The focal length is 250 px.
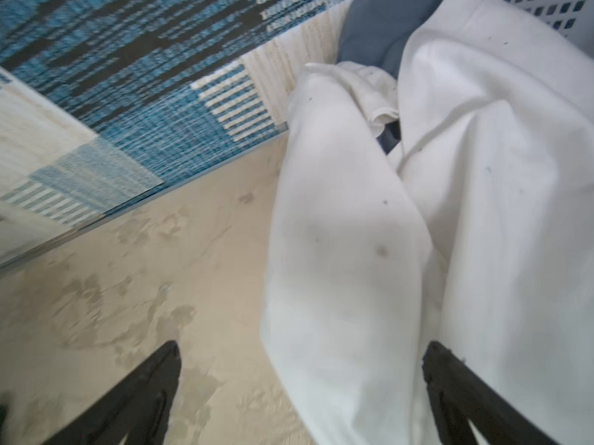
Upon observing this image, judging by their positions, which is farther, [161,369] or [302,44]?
[302,44]

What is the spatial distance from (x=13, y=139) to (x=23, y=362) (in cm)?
30.5

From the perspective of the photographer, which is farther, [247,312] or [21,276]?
[21,276]

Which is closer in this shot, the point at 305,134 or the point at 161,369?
the point at 161,369

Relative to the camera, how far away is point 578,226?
0.377ft

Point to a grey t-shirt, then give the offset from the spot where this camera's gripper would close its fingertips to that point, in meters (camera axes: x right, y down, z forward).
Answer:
(370, 34), offset (0.065, -0.206, 0.125)

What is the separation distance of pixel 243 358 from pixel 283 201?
200mm

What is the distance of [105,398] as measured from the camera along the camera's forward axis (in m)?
0.07

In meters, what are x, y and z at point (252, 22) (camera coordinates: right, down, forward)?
(-0.047, -0.202, 0.268)

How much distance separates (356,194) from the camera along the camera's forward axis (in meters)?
0.15

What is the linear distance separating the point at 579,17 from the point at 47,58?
0.53 meters

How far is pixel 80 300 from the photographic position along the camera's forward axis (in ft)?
1.27

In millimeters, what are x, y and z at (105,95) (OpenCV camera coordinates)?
(-222, -139, 294)

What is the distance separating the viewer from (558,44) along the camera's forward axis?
0.15 m

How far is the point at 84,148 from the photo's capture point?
0.34 metres

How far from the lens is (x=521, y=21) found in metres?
0.17

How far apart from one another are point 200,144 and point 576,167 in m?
0.40

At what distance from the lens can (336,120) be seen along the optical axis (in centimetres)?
16.0
